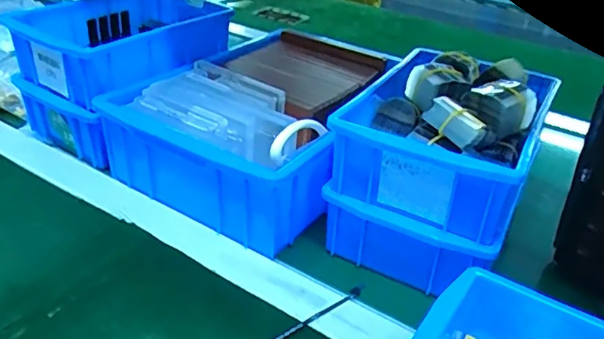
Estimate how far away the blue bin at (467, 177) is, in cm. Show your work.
Endpoints: (333, 112), (524, 181)
True span: about 16.0 cm
Apparent span = sqrt((524 - 333)^2 + (181 - 112)^2) = 203 px
Focal length: about 540 px
Distance = focal length * true span / apparent span = 540 * 16.0 / 203 = 42.6 cm
